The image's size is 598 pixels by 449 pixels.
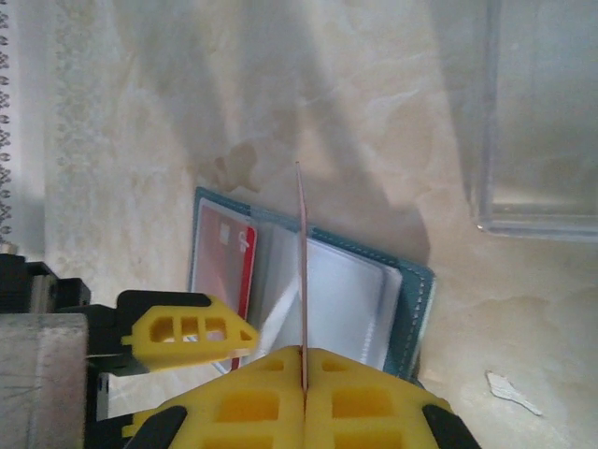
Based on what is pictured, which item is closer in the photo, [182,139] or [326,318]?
[326,318]

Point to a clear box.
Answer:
(542,113)

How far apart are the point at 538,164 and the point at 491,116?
2.0 centimetres

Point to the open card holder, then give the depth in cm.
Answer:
(347, 310), 14.9 cm

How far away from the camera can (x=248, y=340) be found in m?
0.170

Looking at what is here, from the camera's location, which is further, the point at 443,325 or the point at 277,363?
the point at 443,325

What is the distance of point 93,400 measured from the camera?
0.498 feet

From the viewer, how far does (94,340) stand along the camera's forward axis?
0.133m

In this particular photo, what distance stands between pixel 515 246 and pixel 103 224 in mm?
377

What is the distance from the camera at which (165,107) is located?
0.268 m

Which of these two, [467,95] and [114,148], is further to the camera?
[114,148]

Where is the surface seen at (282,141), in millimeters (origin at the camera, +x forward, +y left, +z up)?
(180, 8, 42)

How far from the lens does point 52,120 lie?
522 mm

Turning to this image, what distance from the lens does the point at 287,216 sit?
7.03 inches

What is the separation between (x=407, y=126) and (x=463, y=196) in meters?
0.033

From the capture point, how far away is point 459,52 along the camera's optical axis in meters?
0.119

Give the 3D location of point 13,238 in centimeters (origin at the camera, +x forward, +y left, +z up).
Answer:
(61.4, 48.2, -1.6)

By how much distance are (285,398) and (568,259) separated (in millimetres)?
87

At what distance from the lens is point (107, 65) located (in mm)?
354
